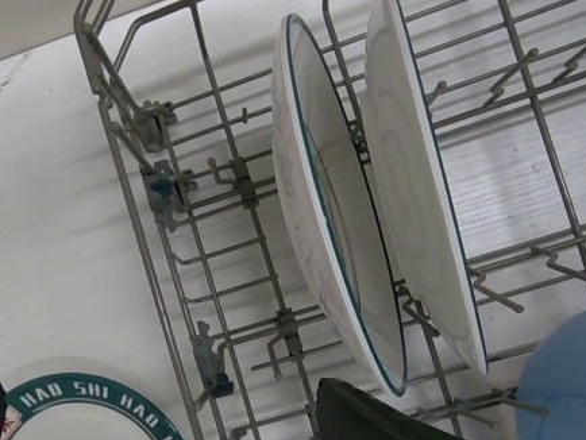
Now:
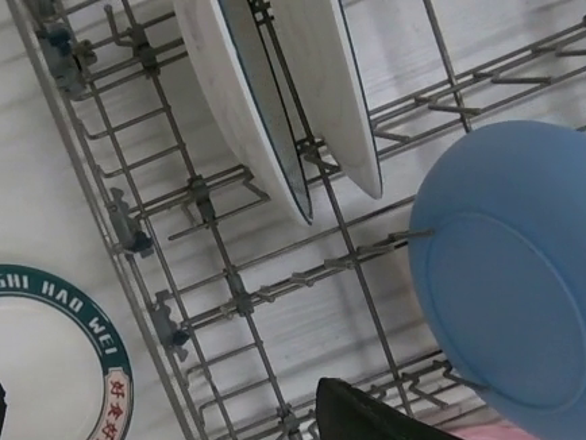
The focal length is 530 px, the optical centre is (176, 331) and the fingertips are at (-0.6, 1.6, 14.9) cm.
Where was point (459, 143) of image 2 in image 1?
[585, 315]
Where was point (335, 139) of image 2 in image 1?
[434, 306]
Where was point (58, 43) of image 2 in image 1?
[159, 171]
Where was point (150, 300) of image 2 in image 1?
[226, 428]
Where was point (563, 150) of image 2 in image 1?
out of view
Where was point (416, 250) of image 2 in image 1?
[525, 426]
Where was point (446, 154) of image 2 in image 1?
[567, 324]
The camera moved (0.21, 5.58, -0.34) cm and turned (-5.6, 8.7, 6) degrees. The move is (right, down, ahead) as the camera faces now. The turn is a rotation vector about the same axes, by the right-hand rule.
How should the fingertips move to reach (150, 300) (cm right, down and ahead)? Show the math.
Same point in image 1: (226, 428)
Lens distortion: small
With the camera's turn undone = (226, 428) rotated by (5.6, -8.7, -6) degrees = (152, 374)
Parallax in y = 374 − 300 = 74 px
Pixels from centre = 374 − 331 = 43 px
Depth = (focal length × move down − pixels from centre × move ahead) / parallax = (530 × 5.58 − 43 × (-0.34)) / 74 = (2957.4 − (-14.62)) / 74 = 2972.02 / 74 = 40.2 cm
Right of the camera = (x − centre x) × depth / focal length = (150 − 176) × 40.2 / 530 = -2.0 cm
Down from the camera = (y − centre y) × depth / focal length = (300 − 331) × 40.2 / 530 = -2.4 cm
From the fingertips = (right, down, depth) − fingertips = (-2.0, -2.4, 40.2) − (-0.6, 1.6, 14.9) = (-1.4, -4.0, 25.3) cm
Between the fingers? no
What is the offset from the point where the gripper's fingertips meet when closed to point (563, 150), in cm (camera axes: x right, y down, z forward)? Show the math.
Same point in image 1: out of view, so can't triangulate
Estimated depth ≈ 23.4 cm
Right of the camera ≈ 17.3 cm
Down from the camera ≈ -8.1 cm
From the fingertips = (right, down, depth) − fingertips = (17.3, -8.1, 23.4) − (-0.6, 1.6, 14.9) = (17.9, -9.7, 8.5) cm
Between the fingers? no
